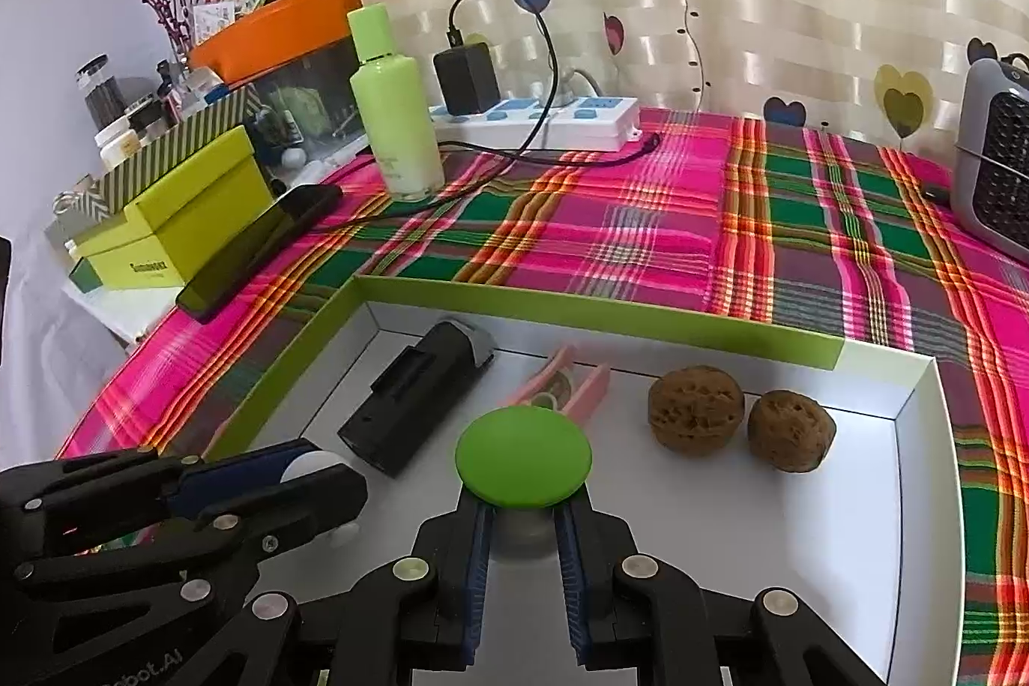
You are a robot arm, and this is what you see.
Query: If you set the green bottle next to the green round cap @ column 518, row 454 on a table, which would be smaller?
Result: The green round cap.
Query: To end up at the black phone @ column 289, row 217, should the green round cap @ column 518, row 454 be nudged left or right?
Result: Left.
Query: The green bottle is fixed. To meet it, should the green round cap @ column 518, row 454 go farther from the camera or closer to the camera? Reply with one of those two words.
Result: Farther.
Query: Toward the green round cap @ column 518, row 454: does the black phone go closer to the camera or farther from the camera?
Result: Closer.
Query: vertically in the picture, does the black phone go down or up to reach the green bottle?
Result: Up.
